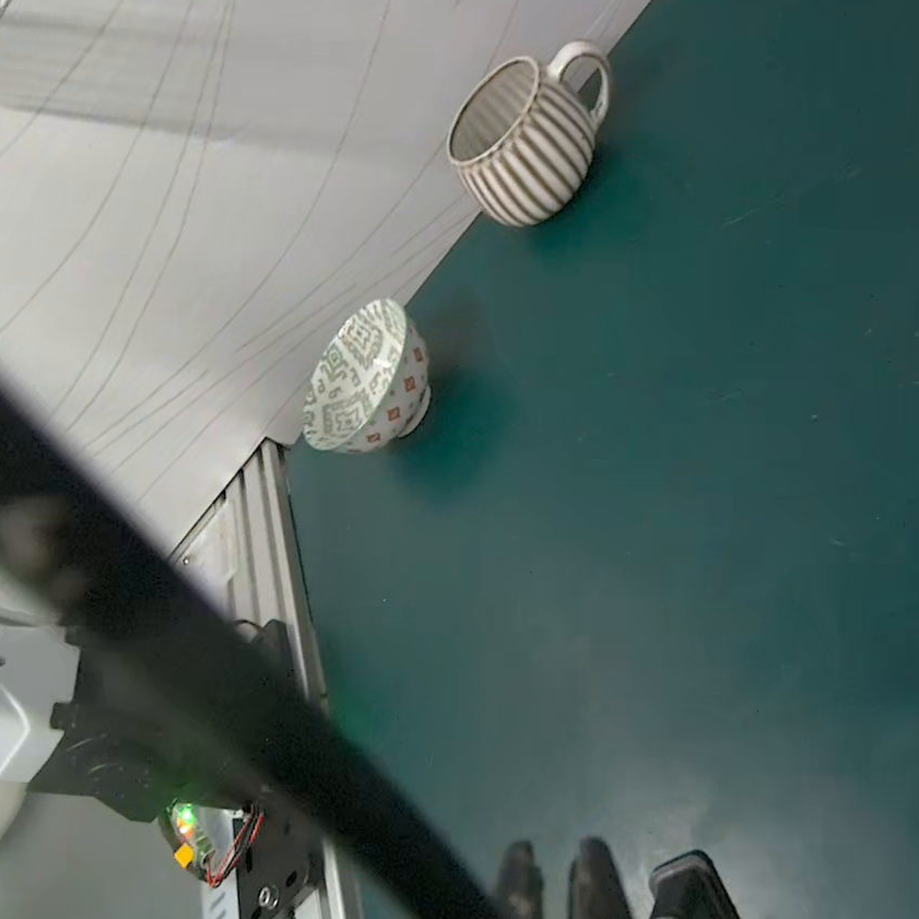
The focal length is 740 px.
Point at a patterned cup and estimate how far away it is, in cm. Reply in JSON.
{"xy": [525, 127], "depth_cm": 51.7}
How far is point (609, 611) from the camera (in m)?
0.39
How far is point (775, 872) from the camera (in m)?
0.29
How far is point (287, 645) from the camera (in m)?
0.57
